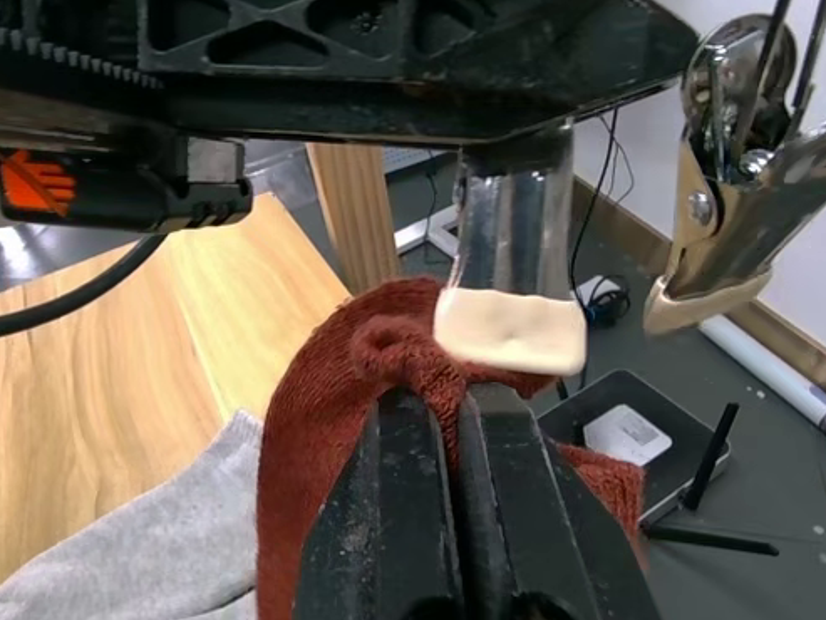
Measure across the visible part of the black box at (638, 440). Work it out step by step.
Physical span ≈ 22.0 cm
Opposite edges: (584, 391), (687, 484)
Span in pixels = √((687 − 584)² + (484 − 391)²) = 139 px
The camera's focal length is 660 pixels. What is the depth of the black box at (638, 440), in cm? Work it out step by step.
Depth = focal length × physical span / span in pixels = 660 × 22.0 / 139 = 104.5 cm
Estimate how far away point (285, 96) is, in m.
0.08
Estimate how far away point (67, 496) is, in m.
0.33
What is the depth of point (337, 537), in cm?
6.7
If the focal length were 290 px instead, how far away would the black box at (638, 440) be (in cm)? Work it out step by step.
Depth = focal length × physical span / span in pixels = 290 × 22.0 / 139 = 45.9 cm
